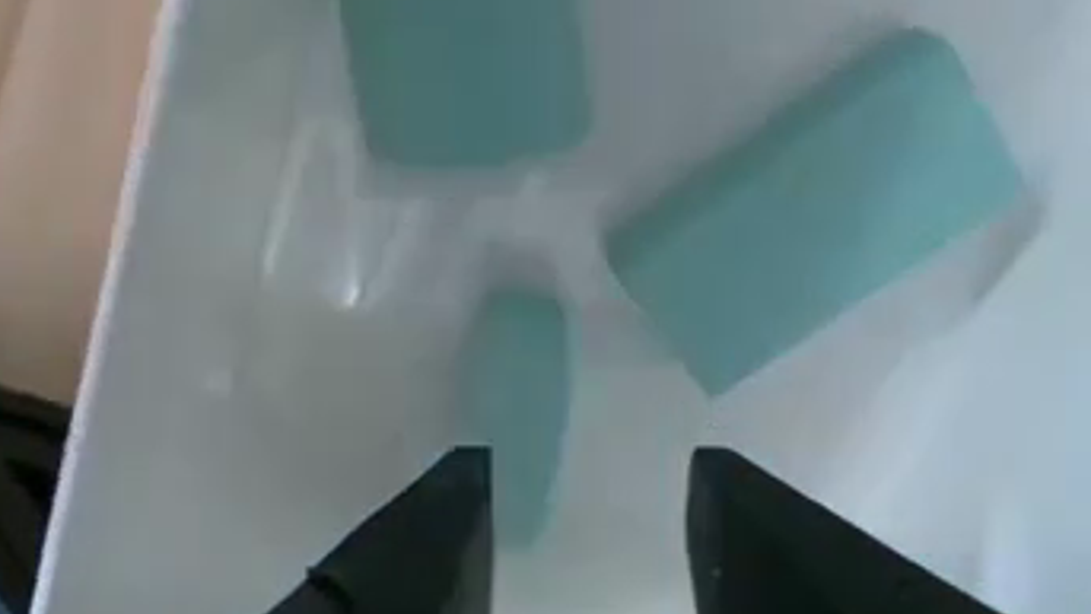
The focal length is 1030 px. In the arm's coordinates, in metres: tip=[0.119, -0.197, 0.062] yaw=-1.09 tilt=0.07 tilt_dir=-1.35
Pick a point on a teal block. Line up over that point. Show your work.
Teal block: at (876, 170)
Where the gripper would land: (541, 276)
Error right in the picture ≈ 0.056 m
Error up in the picture ≈ 0.019 m
Picture right, in the arm's axes = (cos(yaw), sin(yaw)) = (cos(-1.09), sin(-1.09)) = (0.462, -0.887)
Picture up, in the arm's axes = (-sin(yaw), cos(yaw)) = (0.887, 0.462)
Move = error right × picture right + error up × picture up = 0.056 × (0.462, -0.887) + 0.019 × (0.887, 0.462) = (0.043, -0.041) m
Goal = tip + move = (0.119, -0.197) + (0.043, -0.041) = (0.162, -0.238) m
Length of the move = √(0.043² + (-0.041)²) = 0.059 m
Lined up before moving (within 0.02 m)? 0.059 ≥ 0.02, so no
